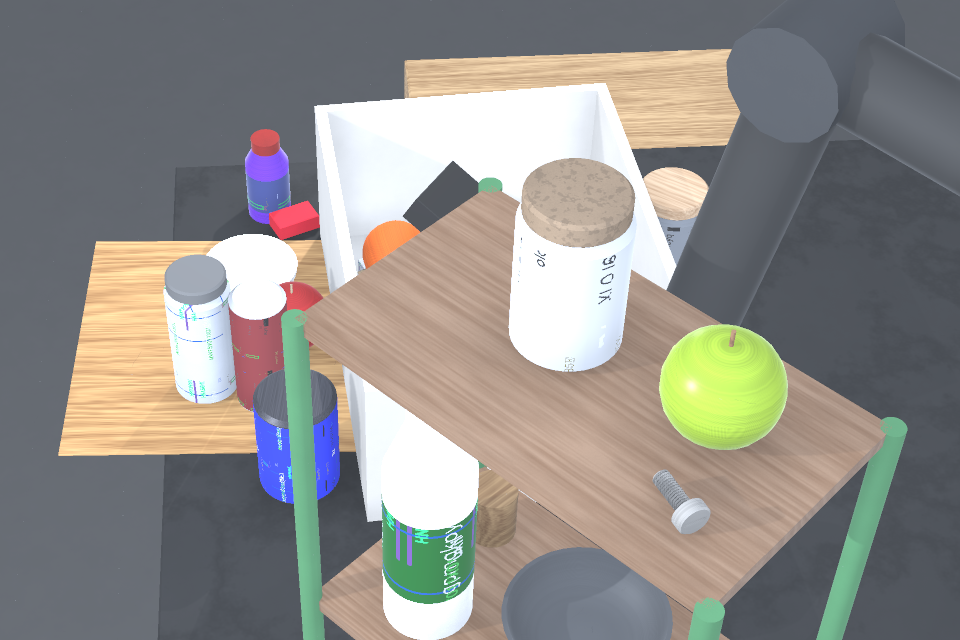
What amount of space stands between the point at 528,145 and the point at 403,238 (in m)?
0.191

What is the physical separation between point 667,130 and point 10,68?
1.428 metres

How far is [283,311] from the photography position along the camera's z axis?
5.002 feet

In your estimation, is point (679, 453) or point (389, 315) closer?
point (679, 453)

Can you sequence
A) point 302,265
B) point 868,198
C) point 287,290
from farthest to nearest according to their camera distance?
1. point 868,198
2. point 302,265
3. point 287,290

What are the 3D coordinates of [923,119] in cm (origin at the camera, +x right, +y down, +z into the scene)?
(23.4, -10.6, 88.2)

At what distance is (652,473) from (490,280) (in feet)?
0.549

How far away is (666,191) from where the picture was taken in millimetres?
1645

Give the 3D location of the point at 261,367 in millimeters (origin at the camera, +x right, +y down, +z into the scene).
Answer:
(-203, 44, 1552)

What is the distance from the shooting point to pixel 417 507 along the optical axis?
3.300 feet

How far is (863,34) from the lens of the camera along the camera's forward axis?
0.904 m

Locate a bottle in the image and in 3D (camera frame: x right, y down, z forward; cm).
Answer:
(428,532), at (-3.1, 13.0, 102.1)

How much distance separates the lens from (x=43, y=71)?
355.8 cm

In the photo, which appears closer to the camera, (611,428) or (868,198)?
(611,428)

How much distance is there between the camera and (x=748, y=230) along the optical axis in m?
1.004

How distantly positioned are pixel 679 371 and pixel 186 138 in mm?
2680

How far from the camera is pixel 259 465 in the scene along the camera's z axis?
4.973ft

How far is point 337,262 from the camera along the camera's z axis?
5.144 ft
